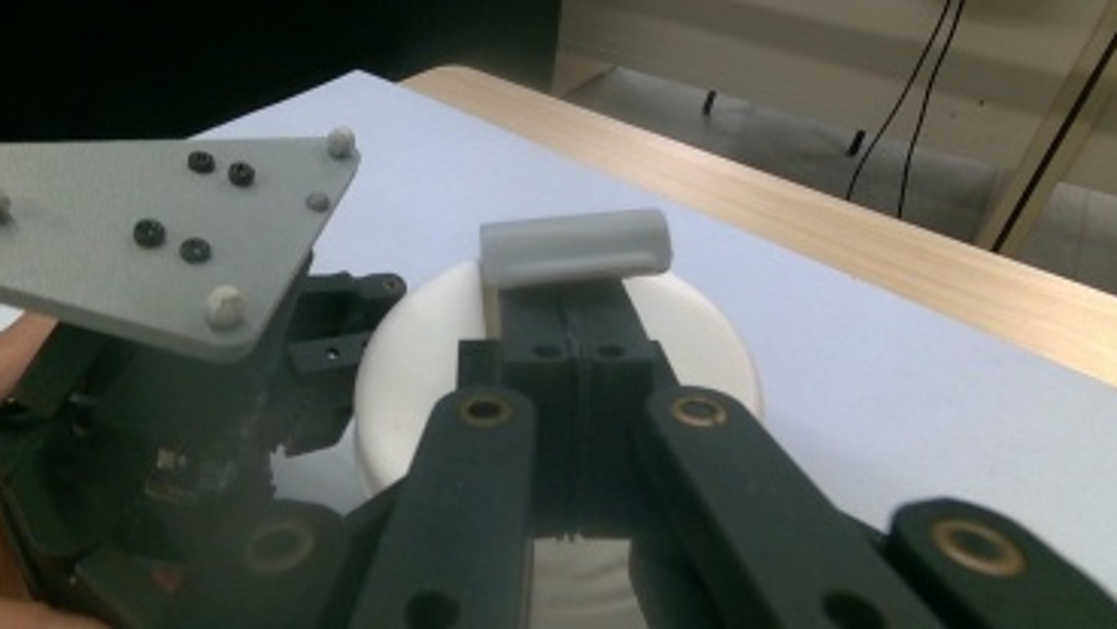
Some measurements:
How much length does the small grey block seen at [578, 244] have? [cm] about 2.8 centimetres
